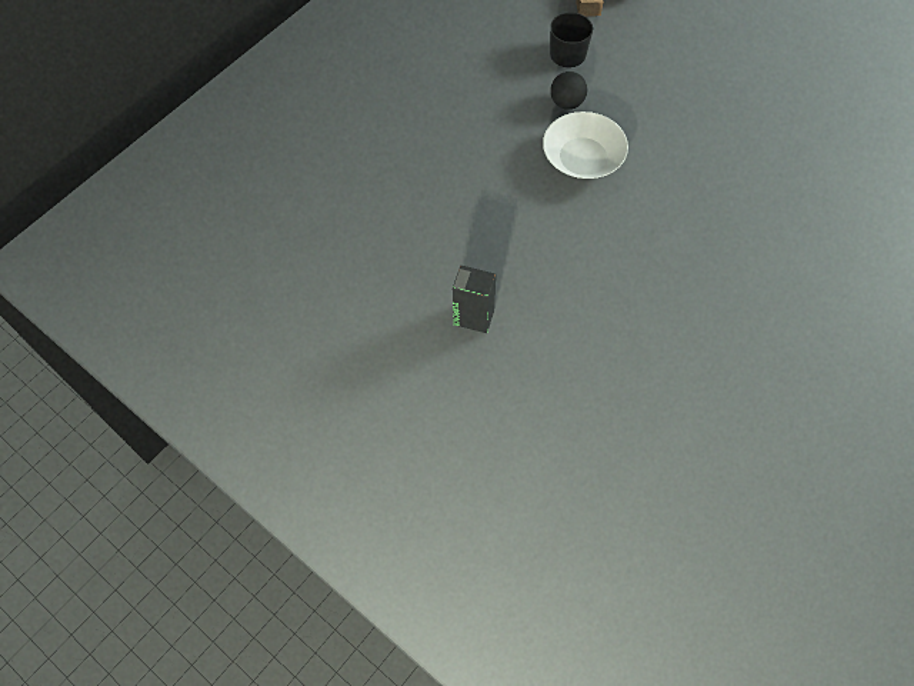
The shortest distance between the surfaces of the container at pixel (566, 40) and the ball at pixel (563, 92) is 3.3 centimetres.
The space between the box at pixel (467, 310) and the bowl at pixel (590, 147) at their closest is 17.7 centimetres.
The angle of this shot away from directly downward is 27°.
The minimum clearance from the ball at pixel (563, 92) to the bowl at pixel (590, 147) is 1.5 centimetres.
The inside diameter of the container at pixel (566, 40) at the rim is 4.8 centimetres.
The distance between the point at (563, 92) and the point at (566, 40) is 11.7 centimetres.
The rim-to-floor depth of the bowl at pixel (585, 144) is 2.0 centimetres.
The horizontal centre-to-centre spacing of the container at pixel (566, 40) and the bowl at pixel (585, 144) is 16.1 centimetres.
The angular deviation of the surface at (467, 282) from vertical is 89°.
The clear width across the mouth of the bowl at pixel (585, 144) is 9.2 centimetres.
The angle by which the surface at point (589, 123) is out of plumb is 44°.
